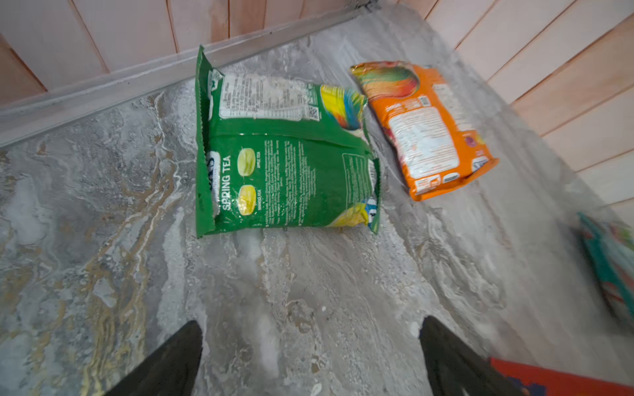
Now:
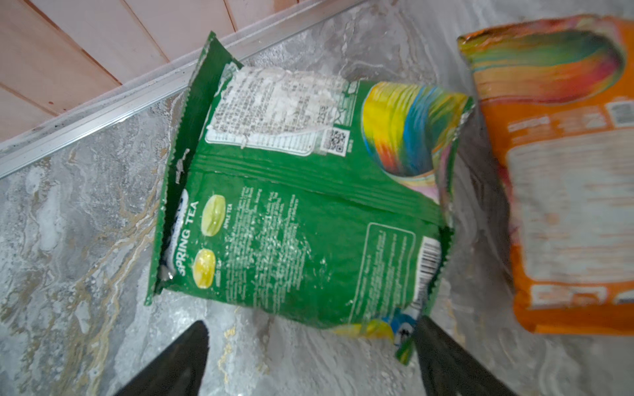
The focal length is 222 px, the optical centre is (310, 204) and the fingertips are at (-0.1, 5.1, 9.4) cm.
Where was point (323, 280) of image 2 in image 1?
[328, 186]
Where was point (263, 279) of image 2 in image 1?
[291, 195]
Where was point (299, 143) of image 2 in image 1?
[292, 114]
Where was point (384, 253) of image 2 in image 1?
[354, 167]
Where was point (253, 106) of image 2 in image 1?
[252, 94]
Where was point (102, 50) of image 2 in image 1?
[37, 53]
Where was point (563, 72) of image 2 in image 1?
[399, 84]
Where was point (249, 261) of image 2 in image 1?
[280, 185]
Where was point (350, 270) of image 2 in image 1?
[341, 178]
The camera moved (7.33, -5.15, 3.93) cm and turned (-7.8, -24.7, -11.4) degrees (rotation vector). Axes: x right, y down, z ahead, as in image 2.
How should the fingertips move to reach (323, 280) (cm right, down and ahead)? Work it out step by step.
Match in image 1: (328, 186)
Lens distortion: small
Corrected for the turn = (328, 186) rotated by (7.8, 24.7, 11.4) degrees = (443, 165)
Disparity in x = 443 - 323 = 120 px
Pixels from centre = 443 - 310 = 133 px
Depth = (focal length * move right - pixels from centre * move ahead) / disparity = (222 * 7.33 - 133 * 3.93) / 120 = (1627.26 - 522.69) / 120 = 1104.57 / 120 = 9.2 cm
Right of the camera: about 0.5 cm
Down from the camera: about 3.0 cm
From the fingertips = (right, down, depth) - fingertips = (0.5, 3.0, 9.2) - (-0.1, 5.1, 9.4) = (0.6, -2.1, -0.2) cm
If I closed now, would that point be between the fingertips? no
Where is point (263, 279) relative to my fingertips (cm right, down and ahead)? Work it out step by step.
Match in image 1: (291, 195)
Lens distortion: small
Corrected for the turn = (291, 195) rotated by (7.8, 24.7, 11.4) degrees = (396, 169)
Disparity in x = 396 - 263 = 133 px
Pixels from centre = 396 - 310 = 86 px
Depth = (focal length * move right - pixels from centre * move ahead) / disparity = (222 * 7.33 - 86 * 3.93) / 133 = (1627.26 - 337.98) / 133 = 1289.28 / 133 = 9.7 cm
Right of the camera: about -2.1 cm
Down from the camera: about 3.0 cm
From the fingertips = (right, down, depth) - fingertips = (-2.1, 3.0, 9.7) - (-0.1, 5.1, 9.4) = (-2.0, -2.1, 0.3) cm
If I closed now, would that point be between the fingertips? maybe
